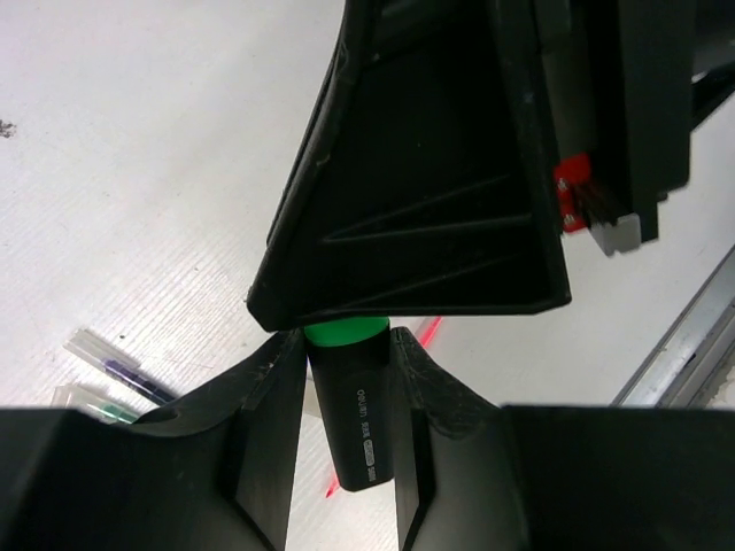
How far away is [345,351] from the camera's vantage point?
13.1cm

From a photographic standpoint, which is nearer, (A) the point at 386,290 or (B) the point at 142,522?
(B) the point at 142,522

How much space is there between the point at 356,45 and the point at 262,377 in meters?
0.067

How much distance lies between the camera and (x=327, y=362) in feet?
0.437

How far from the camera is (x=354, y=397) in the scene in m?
0.139

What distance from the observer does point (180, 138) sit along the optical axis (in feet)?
1.025

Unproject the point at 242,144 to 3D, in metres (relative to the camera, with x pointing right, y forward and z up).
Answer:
(-0.085, 0.315, 0.097)

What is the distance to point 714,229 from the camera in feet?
1.086

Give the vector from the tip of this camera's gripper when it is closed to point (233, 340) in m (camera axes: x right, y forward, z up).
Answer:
(-0.079, 0.144, -0.021)

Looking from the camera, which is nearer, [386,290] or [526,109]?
[526,109]

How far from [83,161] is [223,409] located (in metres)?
0.301

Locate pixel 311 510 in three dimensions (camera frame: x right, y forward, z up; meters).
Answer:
(-0.032, 0.278, -0.142)

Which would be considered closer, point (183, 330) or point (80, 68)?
point (183, 330)

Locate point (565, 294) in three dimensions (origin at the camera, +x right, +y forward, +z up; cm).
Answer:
(4.2, 9.3, -0.3)

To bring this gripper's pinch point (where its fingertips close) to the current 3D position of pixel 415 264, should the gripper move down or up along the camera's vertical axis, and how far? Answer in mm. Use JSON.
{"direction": "up", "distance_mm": 21}

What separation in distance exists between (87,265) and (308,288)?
0.814ft

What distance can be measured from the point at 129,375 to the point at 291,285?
0.219 m

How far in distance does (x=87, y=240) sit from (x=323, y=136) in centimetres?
27.6

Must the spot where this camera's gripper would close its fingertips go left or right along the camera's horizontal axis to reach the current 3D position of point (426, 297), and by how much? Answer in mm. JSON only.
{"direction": "right", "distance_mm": 21}

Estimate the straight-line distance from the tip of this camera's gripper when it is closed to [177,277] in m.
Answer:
0.190

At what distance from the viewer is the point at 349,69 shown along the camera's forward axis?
7.5 centimetres

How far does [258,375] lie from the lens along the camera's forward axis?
0.098 m

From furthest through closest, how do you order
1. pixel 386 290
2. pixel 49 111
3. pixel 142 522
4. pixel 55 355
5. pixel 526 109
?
pixel 49 111 → pixel 55 355 → pixel 386 290 → pixel 526 109 → pixel 142 522

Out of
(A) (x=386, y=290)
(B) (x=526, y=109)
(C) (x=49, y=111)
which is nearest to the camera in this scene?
(B) (x=526, y=109)

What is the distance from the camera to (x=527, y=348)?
0.306m

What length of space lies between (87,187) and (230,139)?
0.101 metres

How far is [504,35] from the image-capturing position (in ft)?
0.221
